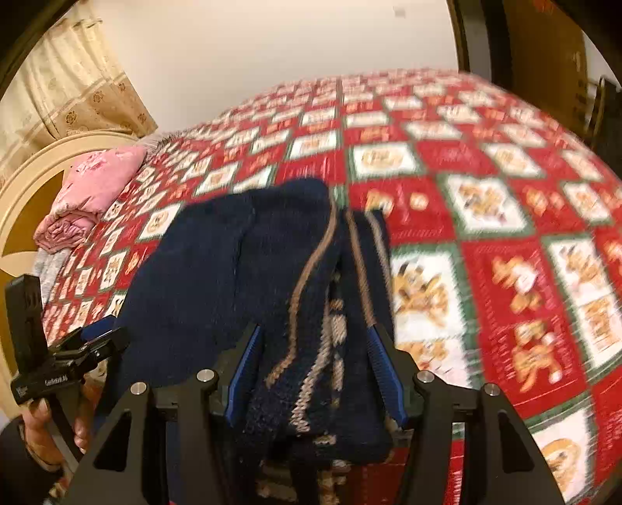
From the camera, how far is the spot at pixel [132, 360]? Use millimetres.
138mm
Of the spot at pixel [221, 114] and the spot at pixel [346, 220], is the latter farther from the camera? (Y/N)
N
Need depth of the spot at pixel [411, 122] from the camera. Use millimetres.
325mm
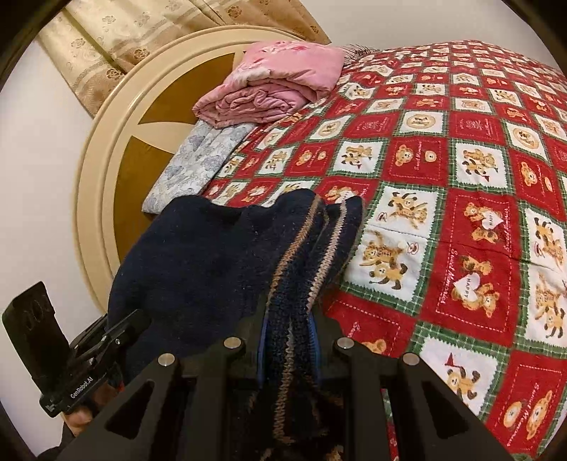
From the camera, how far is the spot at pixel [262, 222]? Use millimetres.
169mm
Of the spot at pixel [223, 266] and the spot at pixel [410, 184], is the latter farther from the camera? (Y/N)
Y
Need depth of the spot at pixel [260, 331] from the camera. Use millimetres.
86mm
